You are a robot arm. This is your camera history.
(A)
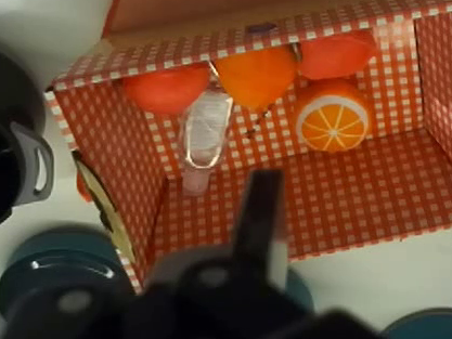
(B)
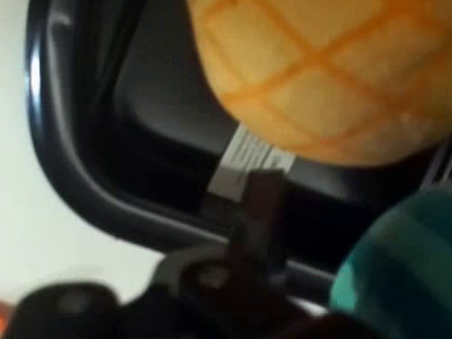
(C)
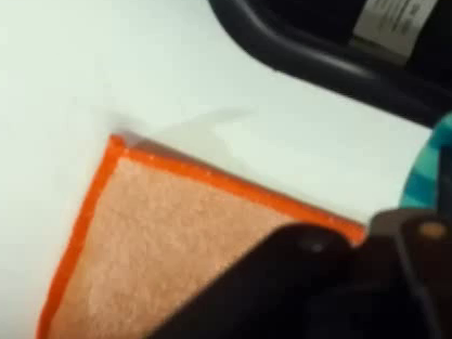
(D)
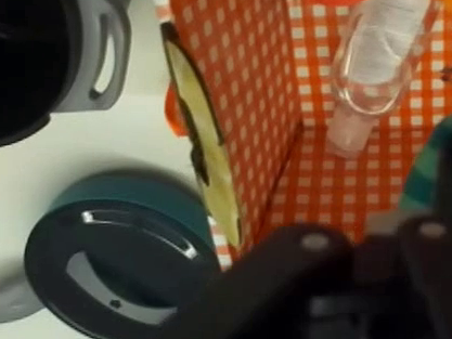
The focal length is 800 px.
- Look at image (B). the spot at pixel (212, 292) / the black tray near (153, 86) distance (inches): 5.2
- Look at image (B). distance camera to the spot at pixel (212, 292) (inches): 4.5
